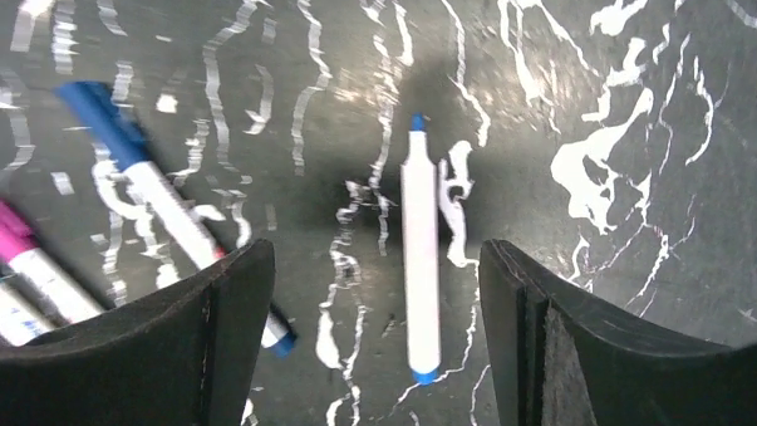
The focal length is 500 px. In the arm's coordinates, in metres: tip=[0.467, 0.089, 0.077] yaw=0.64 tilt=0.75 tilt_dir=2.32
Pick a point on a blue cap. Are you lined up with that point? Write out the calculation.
Blue cap: at (88, 98)
Spot straight below the gripper: (392, 214)
Error right in the picture ≈ -0.120 m
Error up in the picture ≈ 0.046 m
Picture right, in the arm's axes = (cos(yaw), sin(yaw)) = (cos(0.64), sin(0.64)) = (0.802, 0.597)
Picture up, in the arm's axes = (-sin(yaw), cos(yaw)) = (-0.597, 0.802)
Move = error right × picture right + error up × picture up = -0.120 × (0.802, 0.597) + 0.046 × (-0.597, 0.802) = (-0.124, -0.035) m
Goal = tip + move = (0.467, 0.089) + (-0.124, -0.035) = (0.343, 0.054) m
Distance to move = √((-0.124)² + (-0.035)²) = 0.129 m
Lined up (within 0.02 m)? 0.129 ≥ 0.02, so no
